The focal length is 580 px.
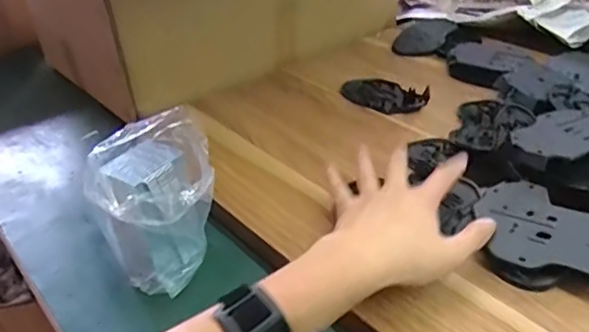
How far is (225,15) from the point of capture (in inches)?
31.88

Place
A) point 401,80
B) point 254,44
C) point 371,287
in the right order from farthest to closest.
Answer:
point 254,44 → point 401,80 → point 371,287

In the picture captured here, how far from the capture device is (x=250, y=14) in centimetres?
83.9

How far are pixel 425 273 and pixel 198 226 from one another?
0.740ft

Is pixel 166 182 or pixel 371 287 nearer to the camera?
pixel 371 287

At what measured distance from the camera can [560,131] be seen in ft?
1.852

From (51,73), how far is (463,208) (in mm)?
818

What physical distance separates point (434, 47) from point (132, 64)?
0.447 m

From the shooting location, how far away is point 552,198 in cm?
51.4

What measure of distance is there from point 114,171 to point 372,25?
61.6 cm

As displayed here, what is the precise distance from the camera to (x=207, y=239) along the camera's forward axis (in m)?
0.562

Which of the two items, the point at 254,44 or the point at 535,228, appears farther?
the point at 254,44

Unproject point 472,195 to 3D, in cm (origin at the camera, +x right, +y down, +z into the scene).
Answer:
(16.6, 2.8, 54.2)

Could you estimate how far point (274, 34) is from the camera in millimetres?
886

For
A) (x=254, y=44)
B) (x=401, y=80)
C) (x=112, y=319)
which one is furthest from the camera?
(x=254, y=44)

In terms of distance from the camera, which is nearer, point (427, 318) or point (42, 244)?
point (427, 318)

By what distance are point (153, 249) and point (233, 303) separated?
0.171 m

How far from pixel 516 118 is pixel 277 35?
40.5 cm

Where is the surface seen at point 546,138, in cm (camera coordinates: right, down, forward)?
(24.0, -2.6, 55.5)

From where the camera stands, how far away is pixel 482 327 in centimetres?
42.2

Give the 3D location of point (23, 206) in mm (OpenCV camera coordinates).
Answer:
(-297, 44, 639)

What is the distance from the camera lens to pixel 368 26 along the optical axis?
0.988 metres

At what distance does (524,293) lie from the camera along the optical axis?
455mm
